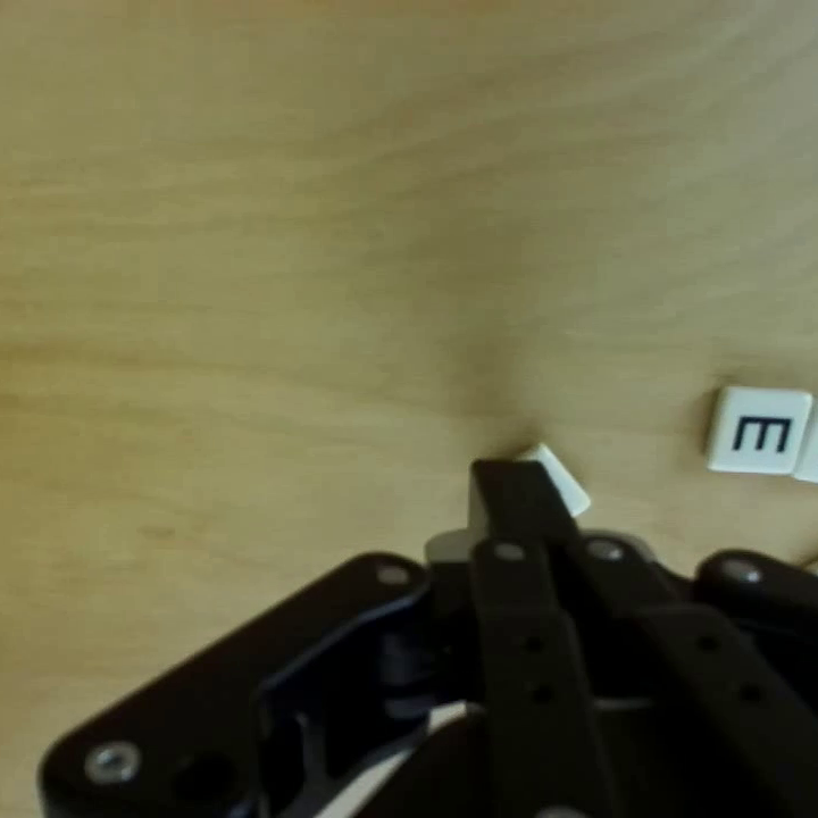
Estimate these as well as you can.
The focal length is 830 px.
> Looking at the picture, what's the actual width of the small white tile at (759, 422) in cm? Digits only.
1.9
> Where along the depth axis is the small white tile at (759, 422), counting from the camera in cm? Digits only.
17.5
